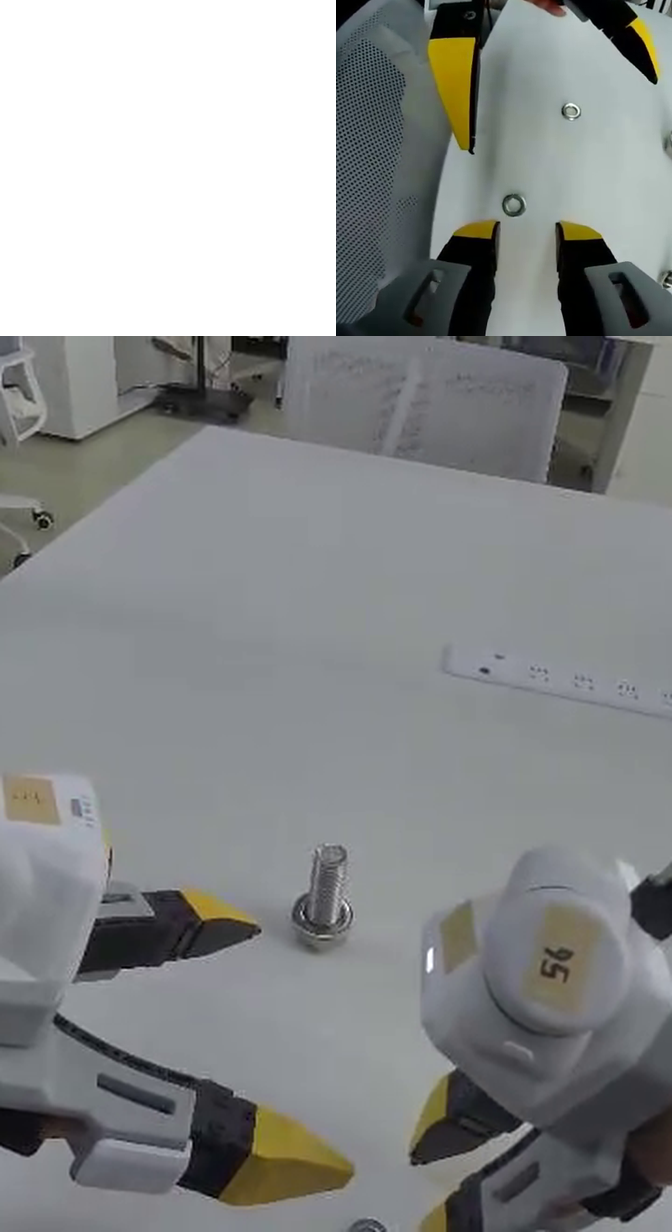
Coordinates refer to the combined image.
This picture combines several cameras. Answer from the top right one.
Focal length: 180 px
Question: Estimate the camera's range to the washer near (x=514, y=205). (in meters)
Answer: 0.136 m

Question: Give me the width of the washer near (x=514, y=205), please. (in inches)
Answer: 0.7 in

